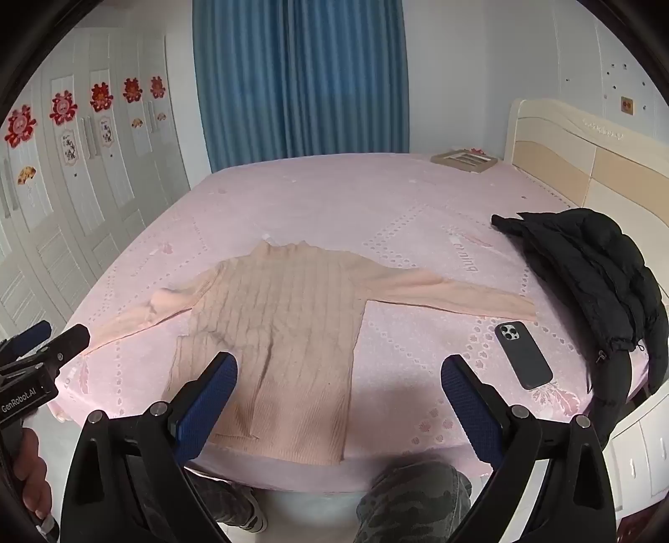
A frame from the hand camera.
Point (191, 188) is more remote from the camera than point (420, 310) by 1.843 m.
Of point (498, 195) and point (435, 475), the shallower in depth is point (435, 475).
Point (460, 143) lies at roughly 1.987 m from the camera.
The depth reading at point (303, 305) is 0.506 m.
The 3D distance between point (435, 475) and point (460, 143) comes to 2.553 m.
